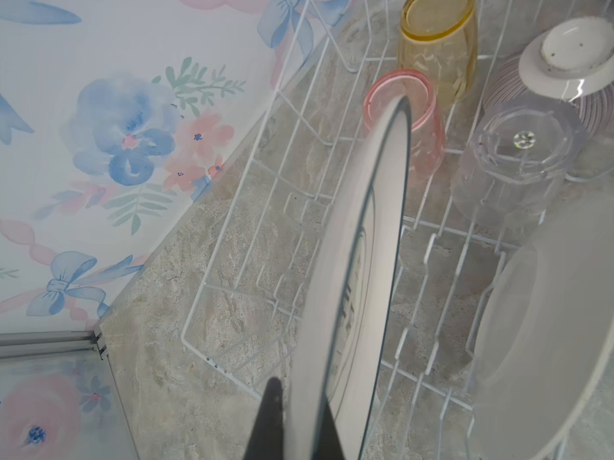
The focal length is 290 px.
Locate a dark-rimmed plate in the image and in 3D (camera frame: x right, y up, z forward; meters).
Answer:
(353, 255), at (0.012, -0.006, 0.078)

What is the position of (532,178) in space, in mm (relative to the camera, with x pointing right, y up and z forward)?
(159, 35, 215)

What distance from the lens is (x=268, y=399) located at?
0.08 metres

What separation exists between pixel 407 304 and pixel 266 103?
37.6 centimetres

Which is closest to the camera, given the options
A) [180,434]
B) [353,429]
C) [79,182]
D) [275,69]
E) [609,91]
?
[353,429]

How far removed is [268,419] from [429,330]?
285 mm

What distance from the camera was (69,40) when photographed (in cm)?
28.7

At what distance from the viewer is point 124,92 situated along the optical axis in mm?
348

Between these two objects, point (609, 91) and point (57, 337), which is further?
point (57, 337)

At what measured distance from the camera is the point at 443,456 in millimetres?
287

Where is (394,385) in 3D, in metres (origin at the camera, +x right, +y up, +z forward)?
(0.093, -0.157, 0.316)

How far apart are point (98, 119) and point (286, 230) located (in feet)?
0.92

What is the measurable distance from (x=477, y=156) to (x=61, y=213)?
50.9cm

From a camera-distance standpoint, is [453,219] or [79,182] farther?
[79,182]

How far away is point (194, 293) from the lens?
1.481ft

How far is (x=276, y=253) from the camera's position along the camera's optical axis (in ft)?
1.34

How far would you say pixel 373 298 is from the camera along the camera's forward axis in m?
0.18

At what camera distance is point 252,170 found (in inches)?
18.19
